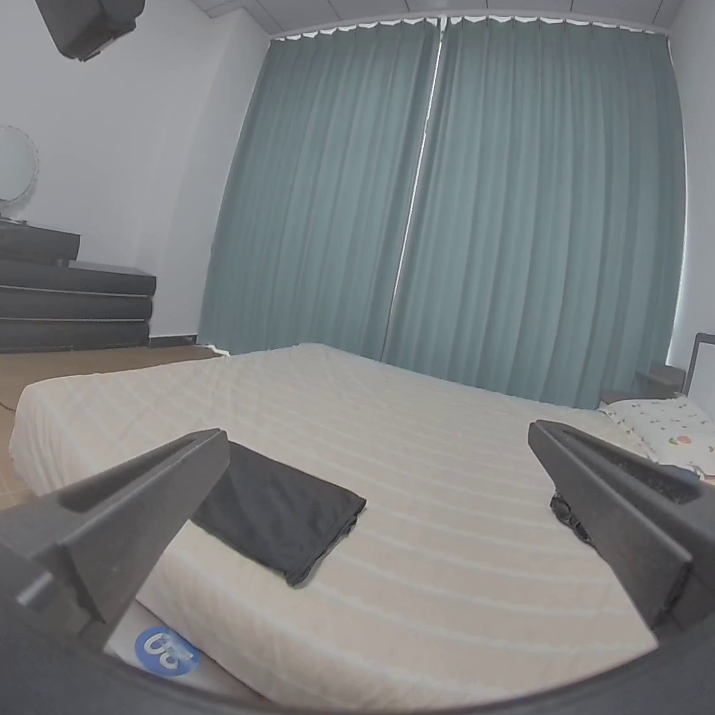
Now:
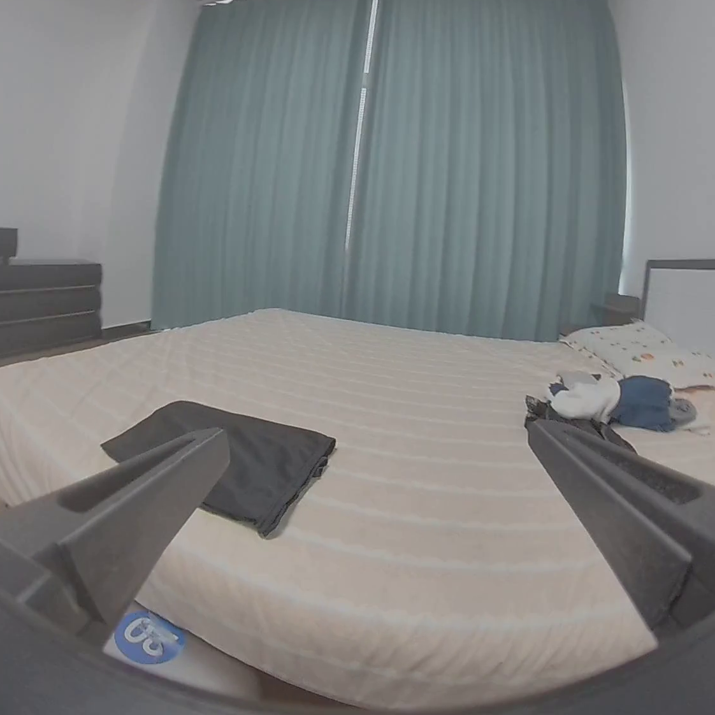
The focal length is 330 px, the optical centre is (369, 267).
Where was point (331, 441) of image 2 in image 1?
[361, 501]
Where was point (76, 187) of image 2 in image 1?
[140, 201]
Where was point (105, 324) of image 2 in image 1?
[152, 333]
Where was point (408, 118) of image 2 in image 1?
[466, 167]
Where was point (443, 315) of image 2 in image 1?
[484, 368]
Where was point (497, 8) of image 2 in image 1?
[560, 60]
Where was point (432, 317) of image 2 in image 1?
[473, 369]
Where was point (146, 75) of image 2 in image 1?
[216, 103]
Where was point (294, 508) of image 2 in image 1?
[320, 563]
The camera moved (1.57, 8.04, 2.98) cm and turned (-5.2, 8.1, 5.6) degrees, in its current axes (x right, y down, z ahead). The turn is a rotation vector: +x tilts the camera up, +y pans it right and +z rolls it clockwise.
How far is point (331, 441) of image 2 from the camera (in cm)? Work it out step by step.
In image 1: (361, 501)
Lens distortion: too large to triangulate
Depth by eye ≈ 53.1 cm
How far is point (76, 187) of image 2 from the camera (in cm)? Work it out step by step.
In image 1: (140, 201)
Lens distortion: too large to triangulate
Depth by eye ≈ 194.5 cm
